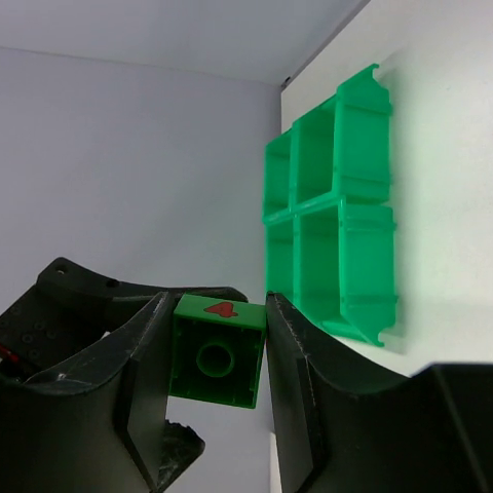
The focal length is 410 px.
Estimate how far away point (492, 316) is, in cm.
36.6
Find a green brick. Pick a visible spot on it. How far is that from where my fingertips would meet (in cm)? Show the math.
Where the fingertips would meet: pixel (219, 301), depth ≈ 14.9 cm
Green brick: pixel (219, 334), depth ≈ 13.4 cm
Ahead = object depth − fingertip depth = 13.4 − 14.9 = -1.5 cm
Right of the fingertips ≈ 0.0 cm
Down from the fingertips ≈ 0.9 cm
Distance = √(ahead² + right² + down²) = √((-1.5)² + 0.0² + 0.9²) = 1.7 cm
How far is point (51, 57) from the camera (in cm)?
76.2
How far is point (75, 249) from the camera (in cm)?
74.5
